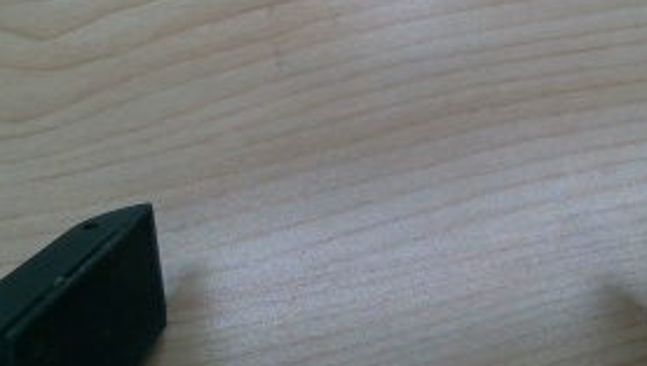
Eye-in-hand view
Of the spot at pixel (566, 299) and the spot at pixel (448, 106), the one sitting further away is the spot at pixel (448, 106).
The estimated depth of the spot at pixel (559, 15) from the camera is 12.8 cm.
The spot at pixel (256, 73) lies at roughly 12.4 cm from the camera.
Measured from the camera, the spot at pixel (64, 308) is 6.5 cm away.
The spot at pixel (350, 299) has a depth from the camera of 9.8 cm.
Looking through the camera, the spot at pixel (451, 315) is about 9.5 cm away.
In the real scene, the spot at pixel (64, 308) and the spot at pixel (559, 15) are separated by 12.7 cm, point to point.
